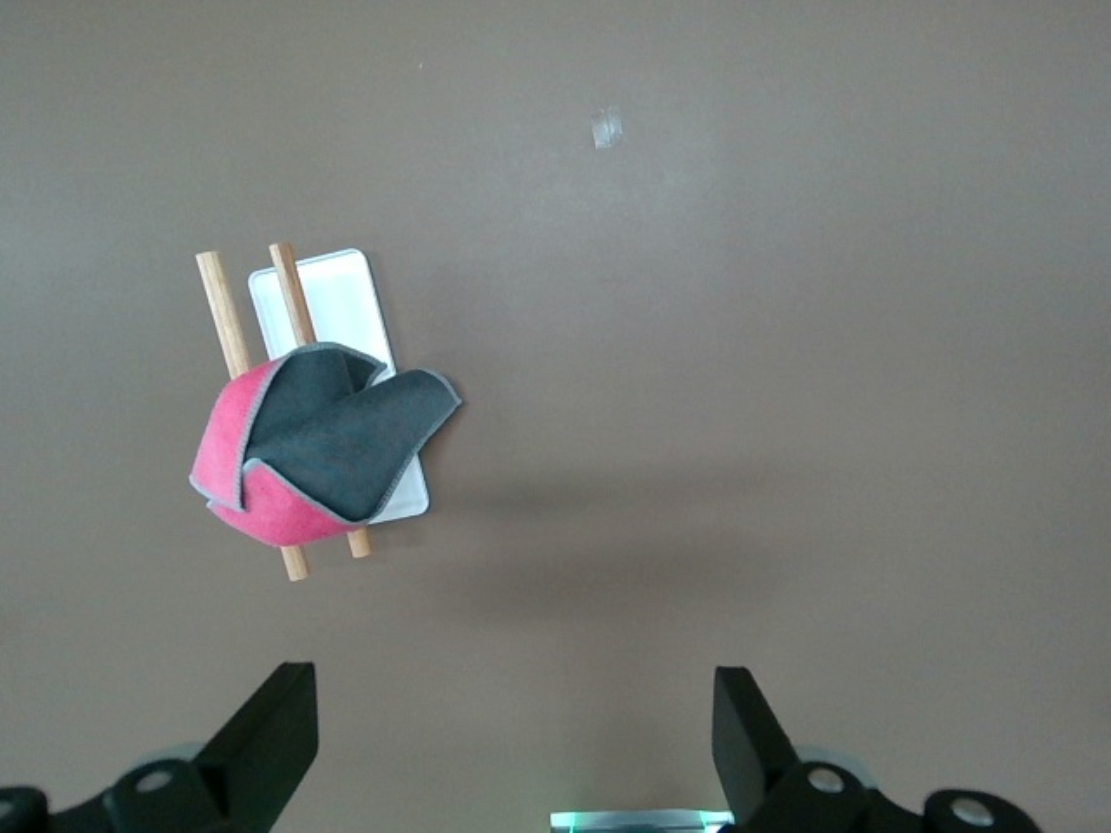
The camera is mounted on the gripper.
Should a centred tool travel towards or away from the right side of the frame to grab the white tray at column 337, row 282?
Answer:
Away from.
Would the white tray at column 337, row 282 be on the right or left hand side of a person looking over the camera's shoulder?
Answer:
Left.
